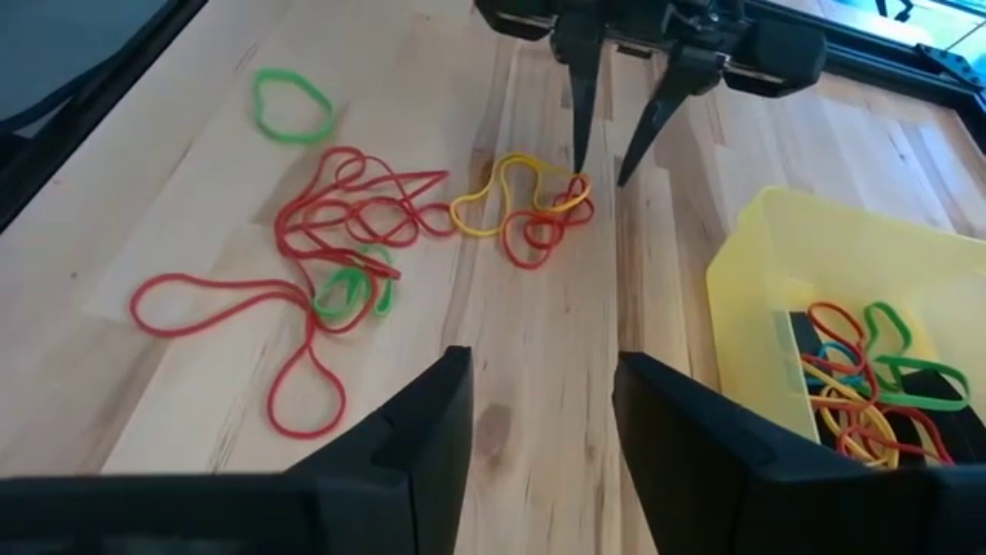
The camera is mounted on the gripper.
how far do the fingers have to go forward to get to the translucent yellow bin at (809,252)
Give it in mm.
approximately 210 millimetres

Left or right: which way must the jaws travel to line up with the translucent yellow bin at (809,252)?
right

